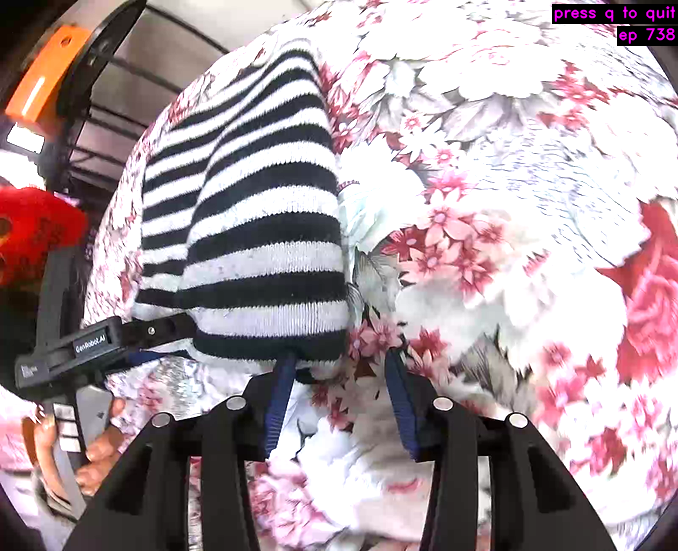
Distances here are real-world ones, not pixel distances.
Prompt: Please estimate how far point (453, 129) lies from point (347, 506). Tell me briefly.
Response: Best guess: 0.221 meters.

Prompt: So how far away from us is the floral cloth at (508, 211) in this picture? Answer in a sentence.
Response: It's 0.094 meters away.

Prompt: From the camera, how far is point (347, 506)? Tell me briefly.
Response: 0.117 meters or so.

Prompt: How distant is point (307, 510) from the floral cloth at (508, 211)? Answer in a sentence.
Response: My estimate is 0.214 meters.

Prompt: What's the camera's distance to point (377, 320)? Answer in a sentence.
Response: Its depth is about 0.127 meters.

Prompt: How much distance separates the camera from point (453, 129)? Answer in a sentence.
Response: Point (453, 129) sits about 0.108 meters away.

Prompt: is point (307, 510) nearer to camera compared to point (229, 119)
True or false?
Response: True.

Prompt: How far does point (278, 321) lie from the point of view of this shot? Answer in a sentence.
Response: It's 0.114 meters away.

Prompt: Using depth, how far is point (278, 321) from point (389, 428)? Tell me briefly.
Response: Straight line: 0.077 meters.

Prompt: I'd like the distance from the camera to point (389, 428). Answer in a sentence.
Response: The camera is 0.118 meters from point (389, 428).

